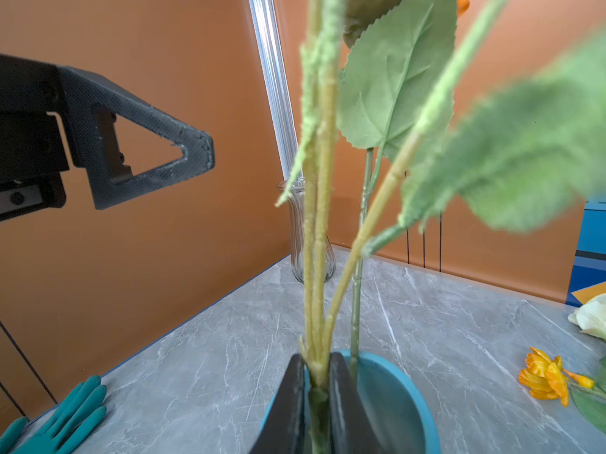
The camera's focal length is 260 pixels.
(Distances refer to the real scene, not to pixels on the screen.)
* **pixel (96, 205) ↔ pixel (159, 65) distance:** 501 mm
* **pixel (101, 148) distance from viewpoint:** 136 mm
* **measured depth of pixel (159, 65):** 517 mm
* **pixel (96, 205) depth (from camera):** 148 mm
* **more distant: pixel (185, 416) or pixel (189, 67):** Pixel (189, 67)
